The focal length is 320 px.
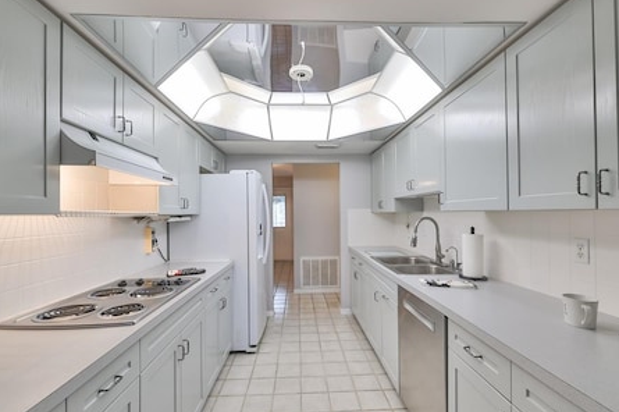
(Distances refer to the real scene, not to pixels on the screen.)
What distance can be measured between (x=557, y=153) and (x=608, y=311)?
74 centimetres

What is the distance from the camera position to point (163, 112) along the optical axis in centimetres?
242

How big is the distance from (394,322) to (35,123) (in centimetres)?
242

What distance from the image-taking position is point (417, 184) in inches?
110

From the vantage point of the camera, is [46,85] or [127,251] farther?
[127,251]

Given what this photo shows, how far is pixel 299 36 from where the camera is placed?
2.45 m

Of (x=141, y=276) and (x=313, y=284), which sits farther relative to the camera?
(x=313, y=284)

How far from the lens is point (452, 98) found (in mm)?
2183

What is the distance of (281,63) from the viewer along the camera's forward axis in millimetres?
2923

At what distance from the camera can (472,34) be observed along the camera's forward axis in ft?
5.94

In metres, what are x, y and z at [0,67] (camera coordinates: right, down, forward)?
(-1.04, -0.46, 1.09)

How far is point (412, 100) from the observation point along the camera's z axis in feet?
9.35

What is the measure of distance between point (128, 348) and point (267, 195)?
2.84 metres

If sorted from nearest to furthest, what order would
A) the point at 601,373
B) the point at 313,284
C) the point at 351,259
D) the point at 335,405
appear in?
the point at 601,373
the point at 335,405
the point at 351,259
the point at 313,284

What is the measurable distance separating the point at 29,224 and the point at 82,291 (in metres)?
0.57

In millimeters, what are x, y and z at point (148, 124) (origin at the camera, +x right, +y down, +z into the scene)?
(-1083, -544, 2171)

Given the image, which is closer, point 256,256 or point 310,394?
point 310,394

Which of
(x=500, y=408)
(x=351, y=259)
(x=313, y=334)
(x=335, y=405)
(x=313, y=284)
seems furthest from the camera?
(x=313, y=284)

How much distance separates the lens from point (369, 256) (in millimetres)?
3433

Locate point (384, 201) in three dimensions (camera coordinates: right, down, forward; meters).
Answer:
(0.90, -0.05, 3.89)

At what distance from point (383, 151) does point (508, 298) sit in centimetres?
252

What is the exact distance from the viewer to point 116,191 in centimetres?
224

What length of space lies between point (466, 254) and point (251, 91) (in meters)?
2.66
